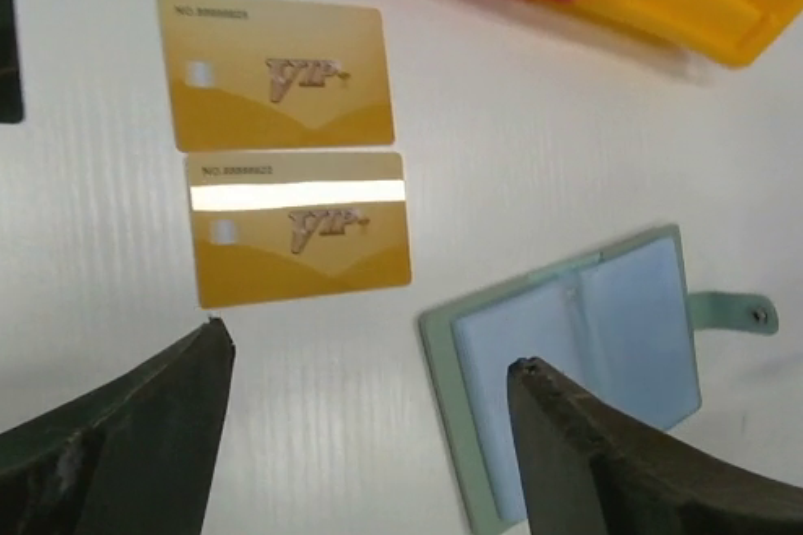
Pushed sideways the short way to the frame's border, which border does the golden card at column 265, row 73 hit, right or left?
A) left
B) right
A
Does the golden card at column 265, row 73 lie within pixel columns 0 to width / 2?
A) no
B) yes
B
